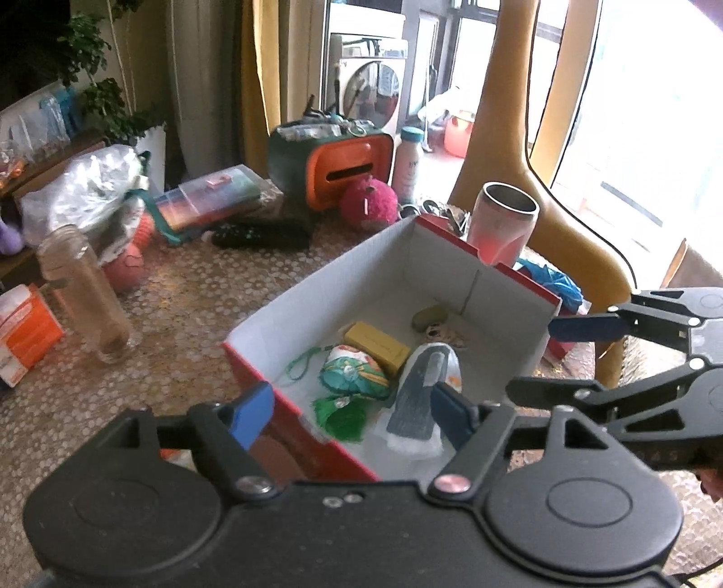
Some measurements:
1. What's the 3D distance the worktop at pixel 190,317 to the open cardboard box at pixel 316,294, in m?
0.198
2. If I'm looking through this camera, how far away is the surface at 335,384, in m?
0.304
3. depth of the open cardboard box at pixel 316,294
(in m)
0.337
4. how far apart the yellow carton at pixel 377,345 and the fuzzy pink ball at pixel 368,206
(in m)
0.251
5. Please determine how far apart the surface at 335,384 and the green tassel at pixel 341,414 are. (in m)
0.044
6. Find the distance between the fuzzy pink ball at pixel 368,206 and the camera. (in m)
0.512
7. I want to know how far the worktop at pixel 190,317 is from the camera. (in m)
0.412
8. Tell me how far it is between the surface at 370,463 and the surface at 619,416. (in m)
0.242
